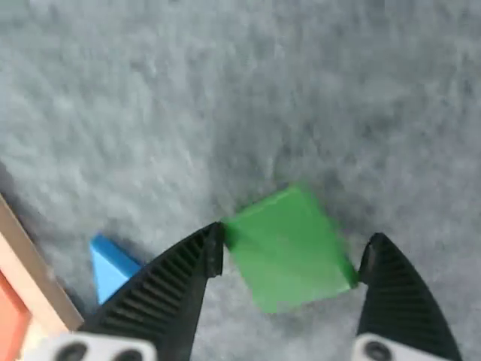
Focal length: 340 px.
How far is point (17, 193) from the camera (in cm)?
12.5
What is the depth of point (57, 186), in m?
0.12
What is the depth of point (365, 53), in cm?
10.4
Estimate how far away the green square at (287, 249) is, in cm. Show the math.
Real span ~ 4.1 cm
Opposite edges: (262, 200), (313, 299)
Span in the image = sqrt((313 - 262)**2 + (299 - 200)**2) = 111 px
Distance from the camera = focal length * real span / span in the image = 340 * 4.1 / 111 = 12.6 cm
